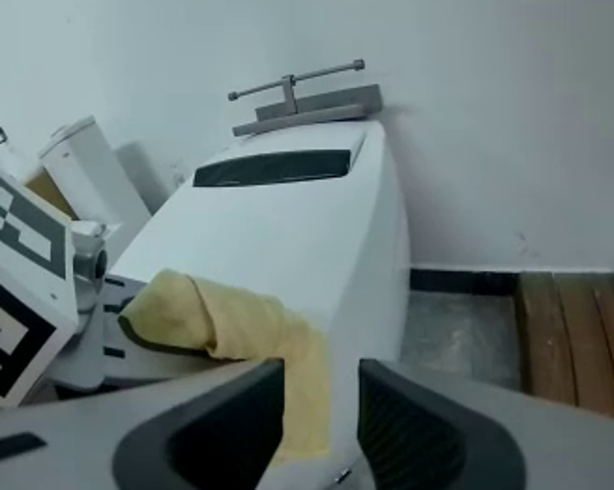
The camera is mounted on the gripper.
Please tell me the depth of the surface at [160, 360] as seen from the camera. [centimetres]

about 15.4 cm

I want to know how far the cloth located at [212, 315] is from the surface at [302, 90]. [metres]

about 0.514 m

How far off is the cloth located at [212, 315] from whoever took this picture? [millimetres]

about 173 mm

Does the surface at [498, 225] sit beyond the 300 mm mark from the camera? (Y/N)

Y

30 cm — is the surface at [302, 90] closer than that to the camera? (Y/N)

N

